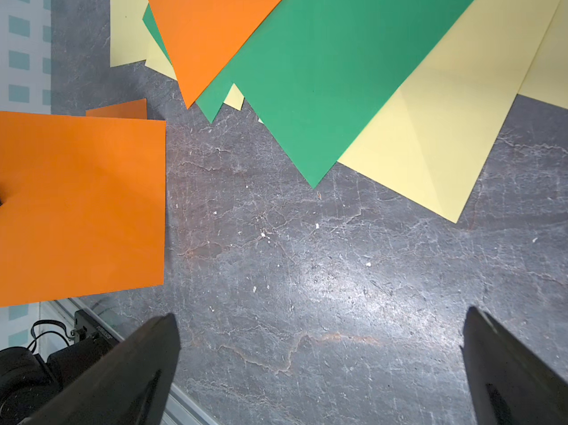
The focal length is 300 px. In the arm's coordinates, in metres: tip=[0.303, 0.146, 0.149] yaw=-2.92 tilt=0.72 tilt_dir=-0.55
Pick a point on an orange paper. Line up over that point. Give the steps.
Orange paper: pixel (54, 207)
Going straight down, the gripper lands at: (420, 250)
Offset right in the image ≈ -0.375 m
Offset up in the image ≈ 0.011 m
Image right, in the arm's axes = (cos(yaw), sin(yaw)) = (cos(-2.92), sin(-2.92)) = (-0.976, -0.220)
Image up, in the arm's axes = (-sin(yaw), cos(yaw)) = (0.220, -0.976)
Move = offset right × image right + offset up × image up = -0.375 × (-0.976, -0.220) + 0.011 × (0.220, -0.976) = (0.368, 0.072) m
New position = tip + move = (0.303, 0.146) + (0.368, 0.072) = (0.671, 0.218) m
Length of the move = √(0.368² + 0.072²) = 0.375 m
Lined up before moving (within 0.02 m)? 0.375 ≥ 0.02, so no
